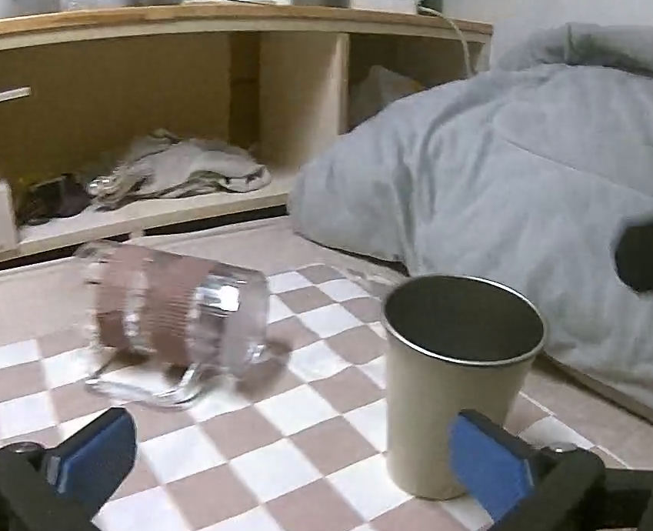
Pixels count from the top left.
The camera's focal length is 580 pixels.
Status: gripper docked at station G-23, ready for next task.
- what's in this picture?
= A gripper with blue pads is over a checkered surface holding an upright beige cup and a clear mug lying on its side, with grey bedding and a wooden shelf behind.
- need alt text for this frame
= Gripper view of a beige cup and a tipped-over clear mug on a checkered surface.
- Can you tell how far the beige metal cup located at (x=457, y=376) is from the camera? Use millimeters. Leave out the unit.
= 240
- For this image, determine the depth of the checkered cloth located at (x=218, y=461). Use millimeters. Leave out the unit.
= 310
- Estimate depth: the grey duvet located at (x=641, y=199). Use millimeters. Leave out the unit.
= 485
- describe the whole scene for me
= A brown and white checkered surface has a beige cup standing on it and a clear glass-like mug tipped on its side. Behind them are a low wooden shelf with some crumpled cloth inside and a big pile of grey bedding on the right. Two black gripper fingers with blue pads show at the bottom.
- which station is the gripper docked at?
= The gripper is docked at station G-23.
- Determine whether pixel (x=160, y=454) or pixel (x=573, y=48) is closer to the camera.
= pixel (x=160, y=454)
